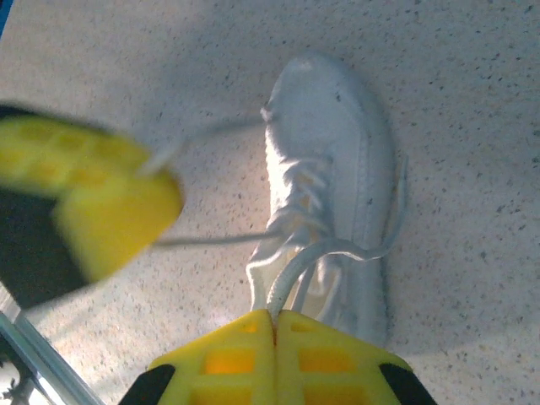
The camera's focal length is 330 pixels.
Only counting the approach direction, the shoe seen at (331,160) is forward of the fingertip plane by 14.9 cm.
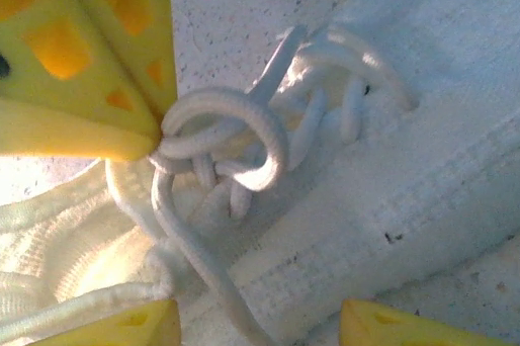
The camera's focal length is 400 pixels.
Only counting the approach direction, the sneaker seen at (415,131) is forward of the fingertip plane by 3.7 cm.
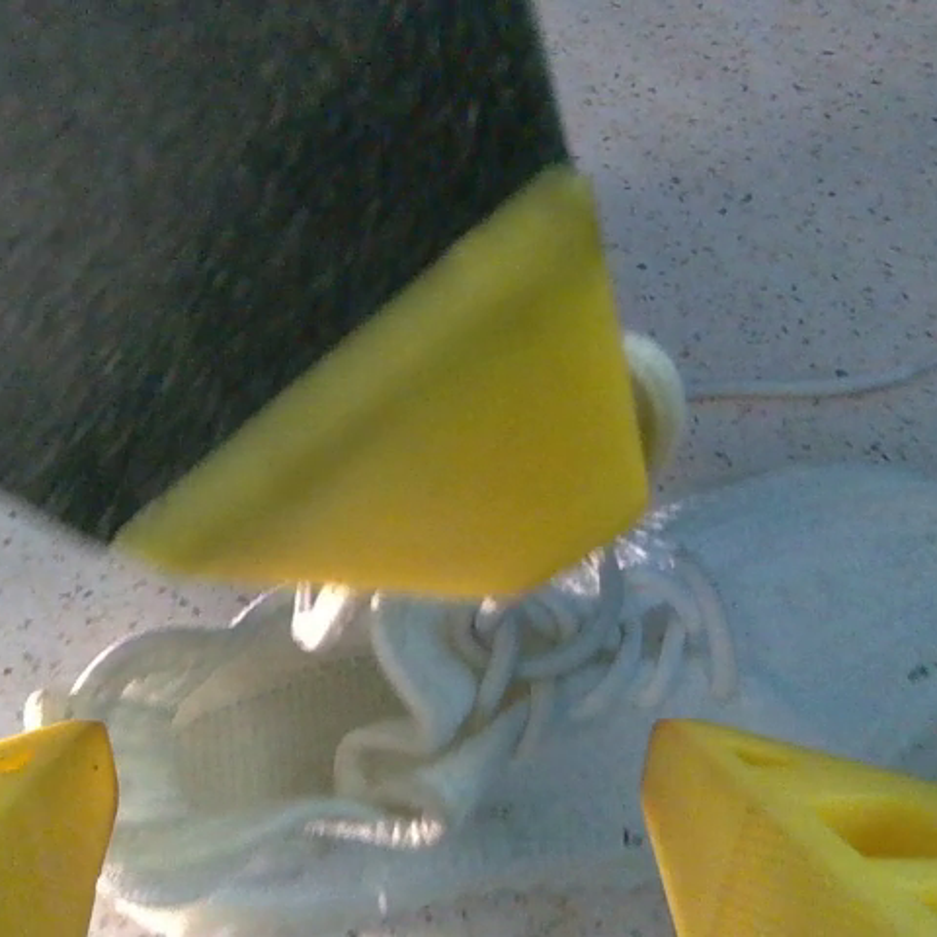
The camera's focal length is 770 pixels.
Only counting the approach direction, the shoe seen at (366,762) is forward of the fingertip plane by 4.3 cm.
